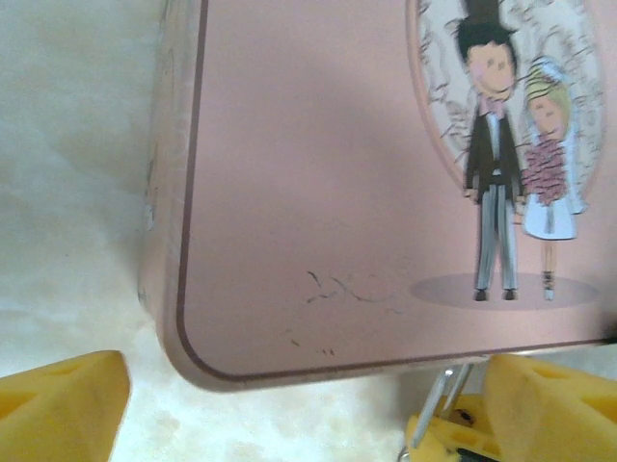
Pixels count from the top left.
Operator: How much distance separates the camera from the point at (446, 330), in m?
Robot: 0.111
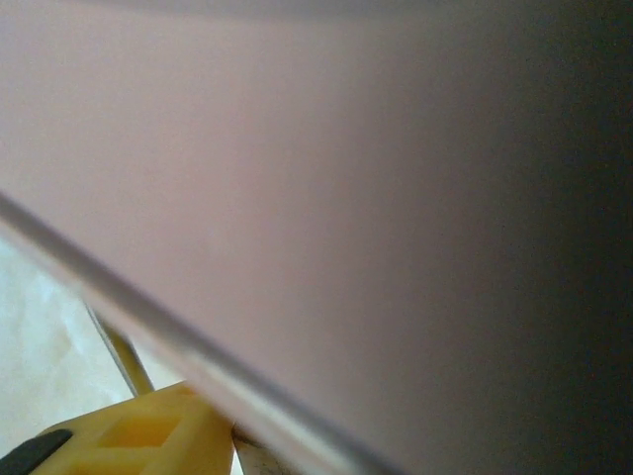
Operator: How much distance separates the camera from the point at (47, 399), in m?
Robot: 0.149
